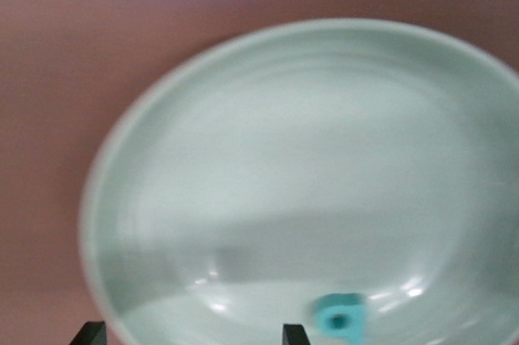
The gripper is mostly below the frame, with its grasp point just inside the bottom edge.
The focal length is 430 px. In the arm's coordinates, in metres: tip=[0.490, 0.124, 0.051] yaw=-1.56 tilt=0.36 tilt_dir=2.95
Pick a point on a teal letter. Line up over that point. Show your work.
Teal letter: at (342, 319)
Spot straight below the gripper: (209, 263)
Offset right in the image ~ 0.069 m
Offset up in the image ~ -0.035 m
Image right, in the arm's axes = (cos(yaw), sin(yaw)) = (cos(-1.56), sin(-1.56)) = (0.011, -1.000)
Image up, in the arm's axes = (-sin(yaw), cos(yaw)) = (1.000, 0.011)
Move = offset right * image right + offset up * image up = 0.069 * (0.011, -1.000) + (-0.035) * (1.000, 0.011) = (-0.034, -0.069) m
Goal = tip + move = (0.490, 0.124) + (-0.034, -0.069) = (0.456, 0.055) m
Distance to move = sqrt((-0.034)**2 + (-0.069)**2) = 0.077 m
Lined up already (within 0.02 m)? 0.077 >= 0.02, so no
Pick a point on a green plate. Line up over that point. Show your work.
Green plate: at (199, 174)
Spot straight below the gripper: (209, 263)
Offset right in the image ~ -0.002 m
Offset up in the image ~ 0.048 m
Image right, in the arm's axes = (cos(yaw), sin(yaw)) = (cos(-1.56), sin(-1.56)) = (0.011, -1.000)
Image up, in the arm's axes = (-sin(yaw), cos(yaw)) = (1.000, 0.011)
Move = offset right * image right + offset up * image up = -0.002 * (0.011, -1.000) + 0.048 * (1.000, 0.011) = (0.048, 0.003) m
Goal = tip + move = (0.490, 0.124) + (0.048, 0.003) = (0.538, 0.127) m
Distance to move = sqrt(0.048**2 + 0.003**2) = 0.048 m
Lined up already (within 0.02 m)? 0.048 >= 0.02, so no
